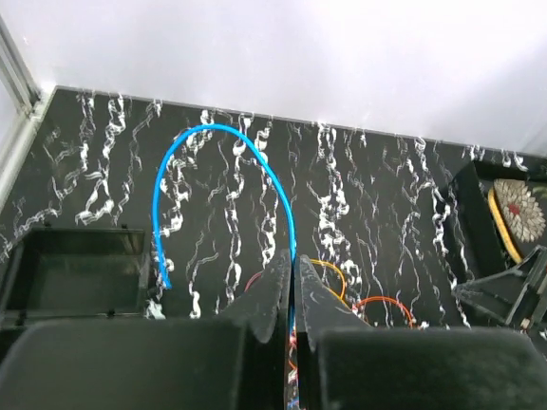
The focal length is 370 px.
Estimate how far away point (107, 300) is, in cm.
49.4
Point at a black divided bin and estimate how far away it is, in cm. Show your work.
Pixel: (64, 271)
Endpoints: (5, 276), (151, 272)
Size in pixels = √((151 - 5)² + (276 - 272)²) = 146 px
Physical size ≈ 17.9 cm
Distance from the camera = focal length · physical size / size in pixels = 370 · 17.9 / 146 = 45.4 cm
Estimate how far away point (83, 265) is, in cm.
51.0
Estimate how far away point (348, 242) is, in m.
0.632
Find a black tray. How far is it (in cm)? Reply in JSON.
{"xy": [485, 251], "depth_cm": 65.8}
